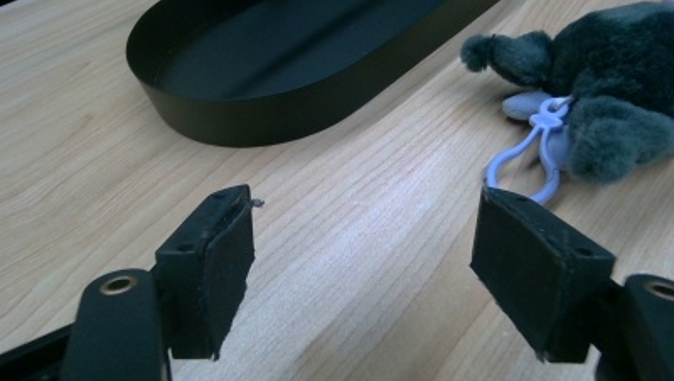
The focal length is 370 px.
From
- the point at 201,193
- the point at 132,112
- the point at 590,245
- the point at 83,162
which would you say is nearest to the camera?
the point at 590,245

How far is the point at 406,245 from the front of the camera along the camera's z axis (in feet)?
0.48

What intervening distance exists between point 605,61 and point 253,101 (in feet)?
0.47

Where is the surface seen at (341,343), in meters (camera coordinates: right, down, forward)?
(0.001, 0.053, 0.126)

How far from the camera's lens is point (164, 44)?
0.24m

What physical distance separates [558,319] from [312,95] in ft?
0.45

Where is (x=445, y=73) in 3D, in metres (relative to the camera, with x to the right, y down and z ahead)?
(0.062, -0.067, 0.210)

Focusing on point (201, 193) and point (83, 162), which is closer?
point (201, 193)

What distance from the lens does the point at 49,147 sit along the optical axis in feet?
0.67

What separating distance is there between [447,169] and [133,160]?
160mm

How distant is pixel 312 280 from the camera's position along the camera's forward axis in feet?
0.46

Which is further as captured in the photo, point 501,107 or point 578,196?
point 501,107

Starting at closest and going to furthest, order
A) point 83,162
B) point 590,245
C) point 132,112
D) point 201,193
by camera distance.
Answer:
point 590,245, point 201,193, point 83,162, point 132,112

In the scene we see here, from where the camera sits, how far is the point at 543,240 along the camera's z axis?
0.239 ft

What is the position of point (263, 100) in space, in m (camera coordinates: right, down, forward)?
(-0.034, -0.041, 0.167)

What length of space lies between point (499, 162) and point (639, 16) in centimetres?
7.4

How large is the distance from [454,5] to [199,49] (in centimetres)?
16.5

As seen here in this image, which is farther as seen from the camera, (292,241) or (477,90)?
(477,90)

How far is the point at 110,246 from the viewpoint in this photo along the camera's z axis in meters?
0.16

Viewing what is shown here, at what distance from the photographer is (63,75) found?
25.2 centimetres

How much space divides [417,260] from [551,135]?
7.9 cm

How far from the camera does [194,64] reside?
0.773 ft

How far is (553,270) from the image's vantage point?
0.07m
